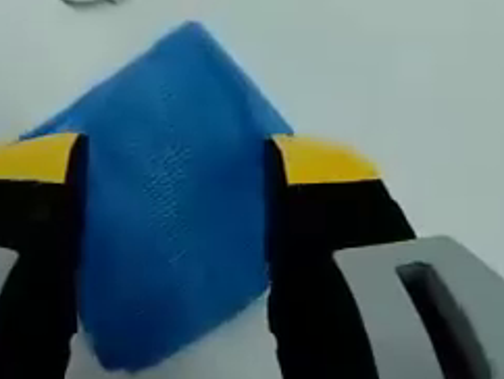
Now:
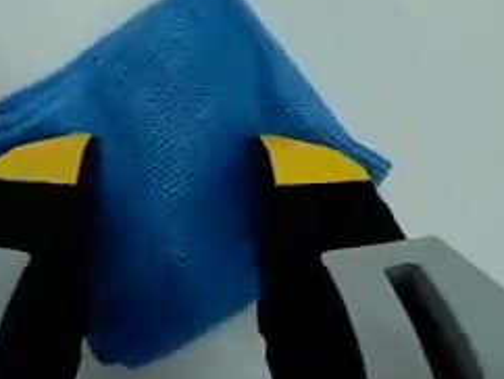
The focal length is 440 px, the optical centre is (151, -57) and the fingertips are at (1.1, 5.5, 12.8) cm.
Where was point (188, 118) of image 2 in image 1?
[178, 153]
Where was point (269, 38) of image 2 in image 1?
[249, 84]
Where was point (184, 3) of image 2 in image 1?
[168, 55]
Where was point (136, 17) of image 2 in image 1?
[124, 69]
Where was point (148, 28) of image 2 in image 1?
[136, 78]
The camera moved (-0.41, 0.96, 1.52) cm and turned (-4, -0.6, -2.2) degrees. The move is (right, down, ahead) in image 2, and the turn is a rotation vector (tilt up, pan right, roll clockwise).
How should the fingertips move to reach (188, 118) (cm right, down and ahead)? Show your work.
In image 1: (178, 153)
Lens distortion: too large to triangulate
Depth ~ 11.5 cm
Right of the camera ~ 1.0 cm
Down from the camera ~ 4.9 cm
Offset = (right, down, depth) - fingertips = (1.0, 4.9, 11.5) - (1.1, 5.5, 12.8) = (-0.1, -0.6, -1.3) cm
Between the fingers? yes
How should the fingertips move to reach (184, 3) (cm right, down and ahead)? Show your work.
In image 1: (168, 55)
Lens distortion: small
Corrected for the turn = (168, 55) rotated by (4, 0.6, 2.2) degrees = (169, 24)
Parallax in y = 24 - 3 = 21 px
Pixels from centre = 24 - (-57) = 81 px
Depth = (focal length * move down - pixels from centre * move ahead) / parallax = (440 * 0.96 - 81 * 1.52) / 21 = (422.4 - 123.12) / 21 = 299.28 / 21 = 14.3 cm
Right of the camera = (x - centre x) * depth / focal length = (184 - 151) * 14.3 / 440 = 1.1 cm
Down from the camera = (y - centre y) * depth / focal length = (3 - (-57)) * 14.3 / 440 = 1.9 cm
Offset = (right, down, depth) - fingertips = (1.1, 1.9, 14.3) - (1.1, 5.5, 12.8) = (0.0, -3.6, 1.5) cm
Between the fingers? no
